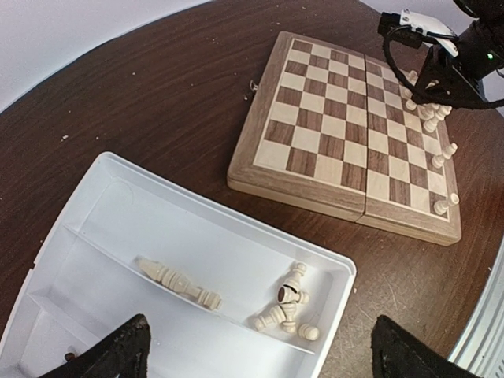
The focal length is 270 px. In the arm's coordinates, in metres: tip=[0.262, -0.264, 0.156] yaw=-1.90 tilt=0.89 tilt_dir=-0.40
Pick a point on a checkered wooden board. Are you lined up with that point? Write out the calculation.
Checkered wooden board: pixel (333, 145)
Spot straight below the gripper: (249, 326)
Offset right in the picture ≈ 0.089 m
Offset up in the picture ≈ 0.185 m
Picture right, in the arm's axes = (cos(yaw), sin(yaw)) = (cos(-1.90), sin(-1.90)) = (-0.323, -0.946)
Picture up, in the arm's axes = (-sin(yaw), cos(yaw)) = (0.946, -0.323)
Move = offset right × picture right + offset up × picture up = 0.089 × (-0.323, -0.946) + 0.185 × (0.946, -0.323) = (0.146, -0.144) m
Goal = tip + move = (0.262, -0.264) + (0.146, -0.144) = (0.408, -0.408) m
Distance to move = √(0.146² + (-0.144)²) = 0.205 m
Lined up (within 0.02 m)? 0.205 ≥ 0.02, so no
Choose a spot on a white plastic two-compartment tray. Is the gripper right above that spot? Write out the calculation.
White plastic two-compartment tray: pixel (124, 214)
Spot straight below the gripper: (249, 326)
Offset right in the picture ≈ -0.130 m
Offset up in the picture ≈ 0.099 m
Picture right, in the arm's axes = (cos(yaw), sin(yaw)) = (cos(-1.90), sin(-1.90)) = (-0.323, -0.946)
Picture up, in the arm's axes = (-sin(yaw), cos(yaw)) = (0.946, -0.323)
Move = offset right × picture right + offset up × picture up = -0.130 × (-0.323, -0.946) + 0.099 × (0.946, -0.323) = (0.136, 0.091) m
Goal = tip + move = (0.262, -0.264) + (0.136, 0.091) = (0.398, -0.173) m
Distance to move = √(0.136² + 0.091²) = 0.164 m
Lined up (within 0.02 m)? 0.164 ≥ 0.02, so no
